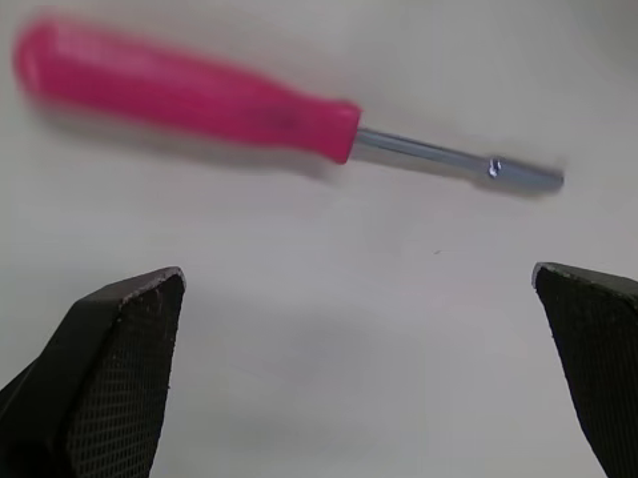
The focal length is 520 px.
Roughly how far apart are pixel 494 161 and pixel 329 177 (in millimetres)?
60

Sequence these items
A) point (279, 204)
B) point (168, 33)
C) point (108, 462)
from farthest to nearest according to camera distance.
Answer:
point (279, 204) > point (168, 33) > point (108, 462)

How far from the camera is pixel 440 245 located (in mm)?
186

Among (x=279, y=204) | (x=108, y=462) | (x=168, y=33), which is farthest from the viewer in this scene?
(x=279, y=204)

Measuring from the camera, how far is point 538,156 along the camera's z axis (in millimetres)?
186

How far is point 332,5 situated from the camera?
145 millimetres

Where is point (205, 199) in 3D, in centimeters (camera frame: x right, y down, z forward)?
(-3.4, -1.2, 15.4)

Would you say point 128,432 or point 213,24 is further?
point 213,24

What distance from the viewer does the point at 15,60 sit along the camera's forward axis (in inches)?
4.97

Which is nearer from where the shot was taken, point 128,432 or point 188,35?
point 128,432

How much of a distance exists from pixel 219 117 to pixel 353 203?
2.15 inches

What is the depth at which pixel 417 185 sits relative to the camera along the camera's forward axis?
0.573ft

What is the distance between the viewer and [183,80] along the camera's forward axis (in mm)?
130

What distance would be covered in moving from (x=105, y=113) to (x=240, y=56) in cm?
3.9

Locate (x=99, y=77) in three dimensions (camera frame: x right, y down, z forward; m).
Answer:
(-0.052, -0.038, 0.123)

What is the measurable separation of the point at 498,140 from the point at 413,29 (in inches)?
1.96

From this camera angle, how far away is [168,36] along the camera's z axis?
0.136 metres

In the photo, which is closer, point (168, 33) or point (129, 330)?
point (129, 330)

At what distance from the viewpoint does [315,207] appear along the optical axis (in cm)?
16.6

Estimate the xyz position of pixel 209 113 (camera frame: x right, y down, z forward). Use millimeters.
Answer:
(-28, -32, 134)

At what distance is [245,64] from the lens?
145 mm

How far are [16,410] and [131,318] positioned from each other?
0.064ft

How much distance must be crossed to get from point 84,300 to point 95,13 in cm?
8.7
